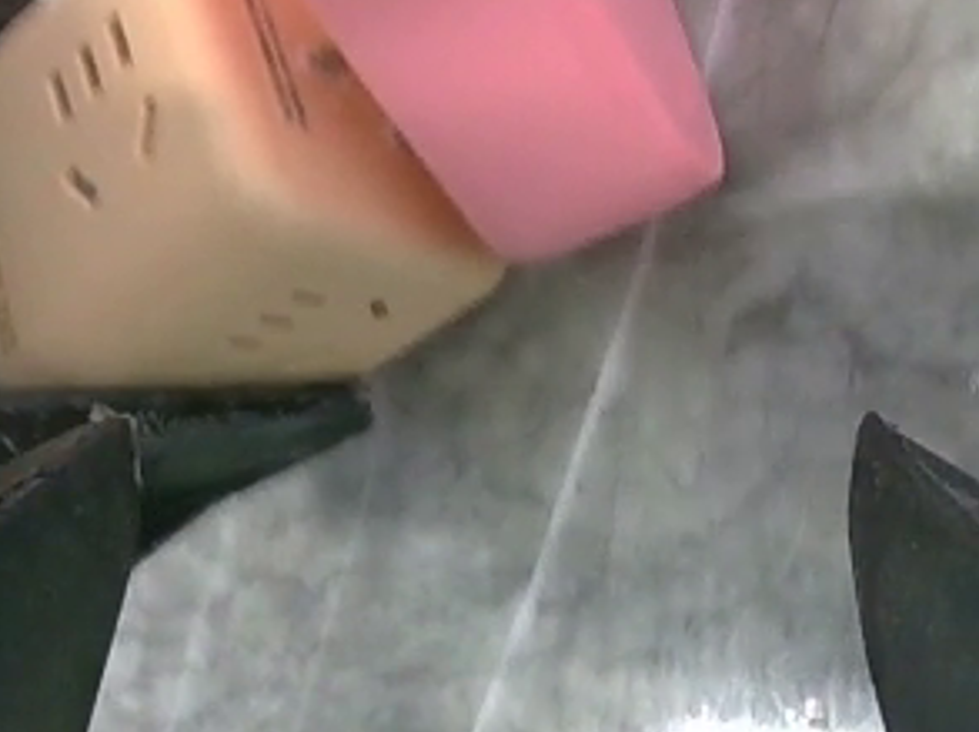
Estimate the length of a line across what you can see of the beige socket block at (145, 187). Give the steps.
Real size ≈ 6.3 cm
Edges: (20, 19), (287, 378)
Size in pixels = √((287 − 20)² + (378 − 19)²) = 447 px
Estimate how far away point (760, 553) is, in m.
0.17
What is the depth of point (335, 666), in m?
0.23
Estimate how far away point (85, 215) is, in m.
0.17
